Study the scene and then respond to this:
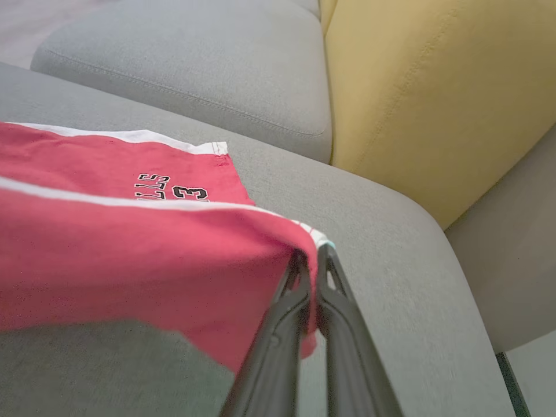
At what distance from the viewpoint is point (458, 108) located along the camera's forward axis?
1.430 feet

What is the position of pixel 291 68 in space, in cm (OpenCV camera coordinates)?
(3.7, -35.9, 76.5)

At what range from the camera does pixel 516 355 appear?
619 mm

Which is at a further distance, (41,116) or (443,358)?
(41,116)

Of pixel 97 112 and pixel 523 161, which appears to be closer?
pixel 97 112

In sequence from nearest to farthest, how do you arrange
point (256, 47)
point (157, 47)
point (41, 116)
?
point (41, 116) < point (157, 47) < point (256, 47)

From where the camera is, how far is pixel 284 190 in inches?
14.22

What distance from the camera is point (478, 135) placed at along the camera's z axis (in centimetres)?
46.0

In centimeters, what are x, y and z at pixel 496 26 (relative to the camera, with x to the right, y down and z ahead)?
(30.0, -25.3, 37.3)

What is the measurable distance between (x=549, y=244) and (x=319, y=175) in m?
0.401

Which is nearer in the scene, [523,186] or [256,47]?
[523,186]

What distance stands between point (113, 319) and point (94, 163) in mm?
145

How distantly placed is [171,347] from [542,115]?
2.001 feet

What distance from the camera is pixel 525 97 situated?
16.26 inches

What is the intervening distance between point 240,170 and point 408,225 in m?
0.260

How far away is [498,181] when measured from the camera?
0.544 metres

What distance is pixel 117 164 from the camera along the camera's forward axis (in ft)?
0.925

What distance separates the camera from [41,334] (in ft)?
0.607

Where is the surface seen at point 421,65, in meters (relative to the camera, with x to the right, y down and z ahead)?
(0.215, -0.216, 0.423)

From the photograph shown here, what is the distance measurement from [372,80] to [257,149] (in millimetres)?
268

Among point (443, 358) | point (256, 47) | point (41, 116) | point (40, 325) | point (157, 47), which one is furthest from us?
point (256, 47)

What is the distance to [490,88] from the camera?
1.352 feet

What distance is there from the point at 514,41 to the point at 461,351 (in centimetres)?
42.6
